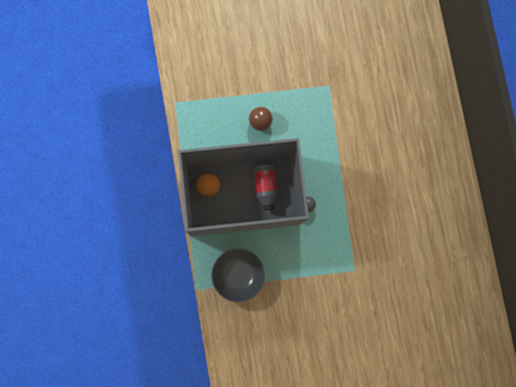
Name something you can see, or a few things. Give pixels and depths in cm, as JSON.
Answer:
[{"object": "ball", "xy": [260, 118], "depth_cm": 182.9}, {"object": "bowl", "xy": [238, 275], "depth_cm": 183.7}]

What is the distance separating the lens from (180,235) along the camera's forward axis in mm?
2477

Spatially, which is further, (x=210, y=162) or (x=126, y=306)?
(x=126, y=306)

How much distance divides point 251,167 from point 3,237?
1.097 meters

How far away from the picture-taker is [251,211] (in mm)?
1861

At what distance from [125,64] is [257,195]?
100.0 cm

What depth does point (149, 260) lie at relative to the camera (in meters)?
2.461

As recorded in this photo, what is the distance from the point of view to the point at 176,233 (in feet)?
8.127

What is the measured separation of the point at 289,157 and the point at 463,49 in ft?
1.818

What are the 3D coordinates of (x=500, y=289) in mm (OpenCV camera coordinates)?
(667, 265, 1863)

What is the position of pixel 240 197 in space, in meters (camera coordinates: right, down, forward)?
(-0.048, 0.012, 1.864)

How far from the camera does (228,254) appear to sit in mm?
1818

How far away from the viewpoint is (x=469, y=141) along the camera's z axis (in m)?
1.907

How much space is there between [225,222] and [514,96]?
4.511 ft

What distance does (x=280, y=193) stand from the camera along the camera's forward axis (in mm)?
1870

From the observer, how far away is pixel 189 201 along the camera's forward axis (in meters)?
1.851
